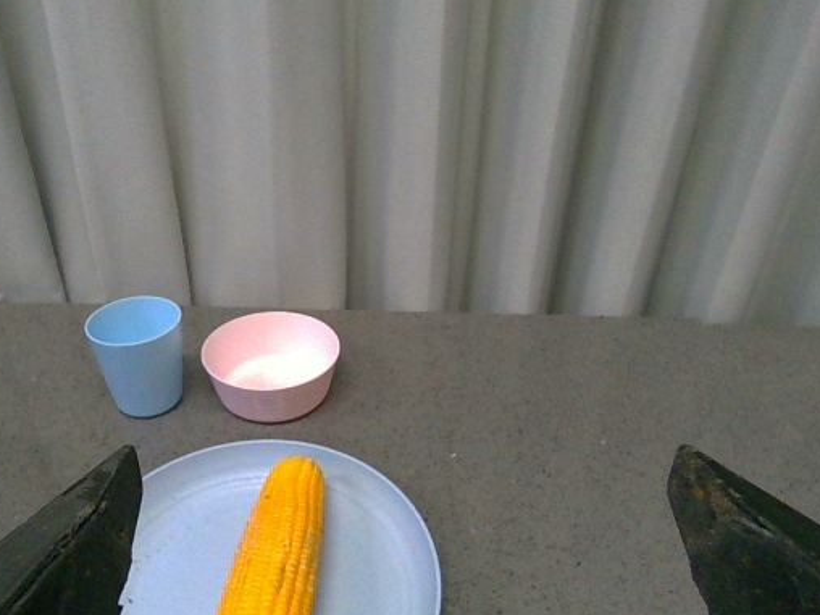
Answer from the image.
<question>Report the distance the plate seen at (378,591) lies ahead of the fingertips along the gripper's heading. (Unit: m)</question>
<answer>About 0.178 metres</answer>
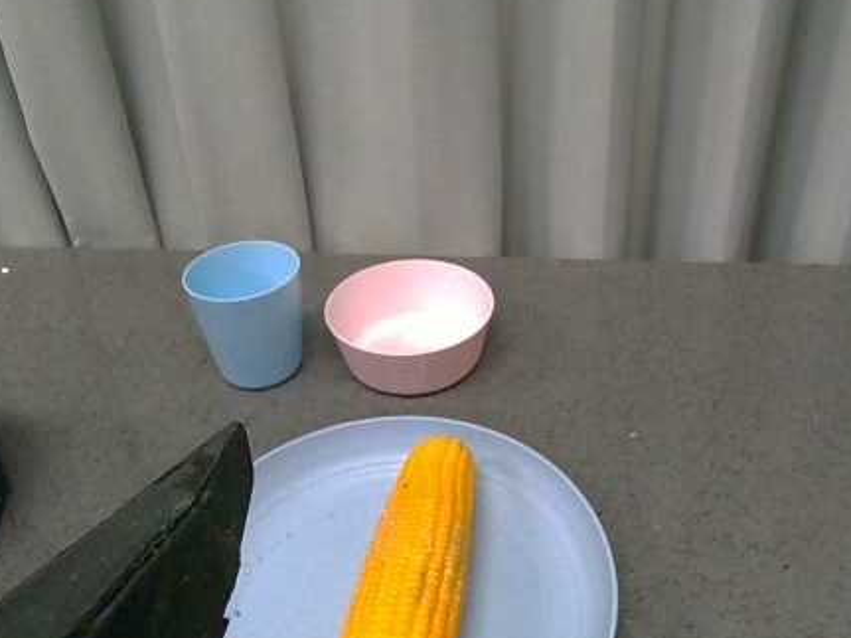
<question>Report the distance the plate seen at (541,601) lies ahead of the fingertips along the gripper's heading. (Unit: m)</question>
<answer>About 0.179 metres</answer>
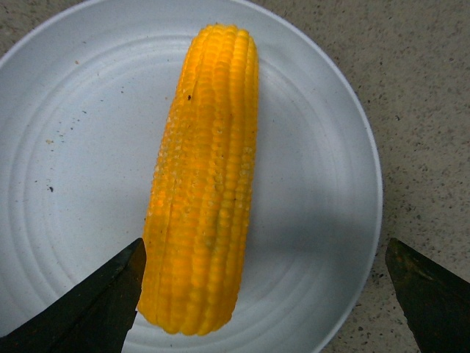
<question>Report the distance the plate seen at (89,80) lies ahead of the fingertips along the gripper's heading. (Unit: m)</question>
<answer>About 0.101 metres</answer>
